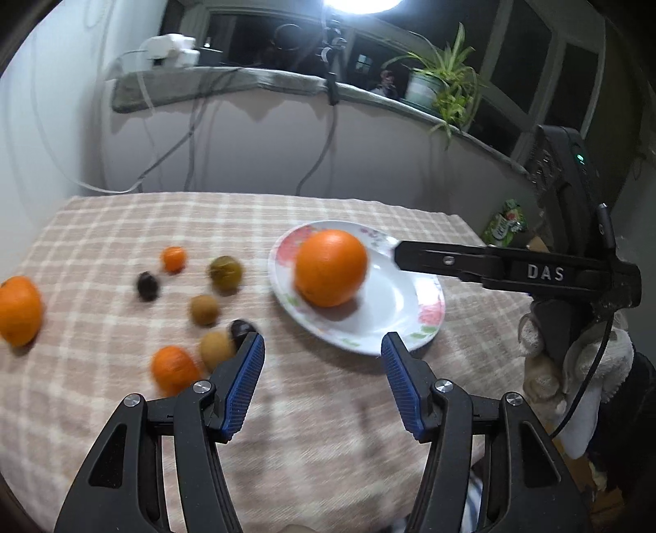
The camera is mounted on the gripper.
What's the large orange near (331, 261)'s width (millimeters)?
I'd estimate 62mm.

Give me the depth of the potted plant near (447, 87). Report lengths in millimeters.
Depth: 389mm.

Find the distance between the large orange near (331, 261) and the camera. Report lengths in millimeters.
The large orange near (331, 261) sits about 200mm away.

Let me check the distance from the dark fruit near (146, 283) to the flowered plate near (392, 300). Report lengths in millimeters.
~245mm

